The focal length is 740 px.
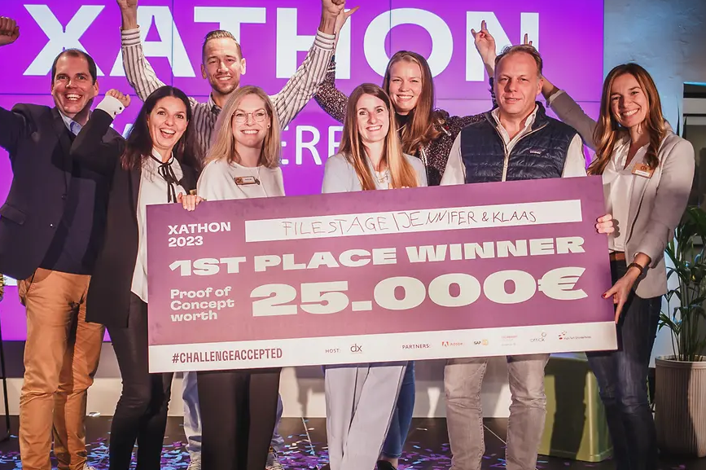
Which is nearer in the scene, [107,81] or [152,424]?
[152,424]

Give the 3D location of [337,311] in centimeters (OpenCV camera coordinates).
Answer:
(-6, 28, 270)

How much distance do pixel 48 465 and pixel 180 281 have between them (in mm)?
1042

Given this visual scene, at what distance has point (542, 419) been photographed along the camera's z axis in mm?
2838

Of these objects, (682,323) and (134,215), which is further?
(682,323)

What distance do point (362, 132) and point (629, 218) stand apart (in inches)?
41.3

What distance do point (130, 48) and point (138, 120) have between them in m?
0.78

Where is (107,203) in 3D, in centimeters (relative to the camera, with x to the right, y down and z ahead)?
(-94, -12, 280)

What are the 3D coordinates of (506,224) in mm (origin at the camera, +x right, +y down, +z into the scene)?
(565, -39, 2745)

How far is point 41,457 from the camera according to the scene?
297cm

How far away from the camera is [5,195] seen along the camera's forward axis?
426 centimetres

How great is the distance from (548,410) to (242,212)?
2.15 m

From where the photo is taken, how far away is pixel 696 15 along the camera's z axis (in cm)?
475

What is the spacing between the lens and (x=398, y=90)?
3.03 meters

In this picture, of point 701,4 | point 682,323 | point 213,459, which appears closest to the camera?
point 213,459

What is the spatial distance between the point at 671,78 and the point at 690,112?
2.17 feet

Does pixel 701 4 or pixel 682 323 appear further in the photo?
pixel 701 4

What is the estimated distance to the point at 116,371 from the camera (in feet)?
14.7

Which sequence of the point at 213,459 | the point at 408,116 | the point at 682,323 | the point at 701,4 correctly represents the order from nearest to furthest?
1. the point at 213,459
2. the point at 408,116
3. the point at 682,323
4. the point at 701,4

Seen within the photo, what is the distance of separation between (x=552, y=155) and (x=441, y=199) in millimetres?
469

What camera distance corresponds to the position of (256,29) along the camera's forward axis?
4368mm

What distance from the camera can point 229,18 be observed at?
435 centimetres

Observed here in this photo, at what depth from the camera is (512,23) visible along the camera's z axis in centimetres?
445
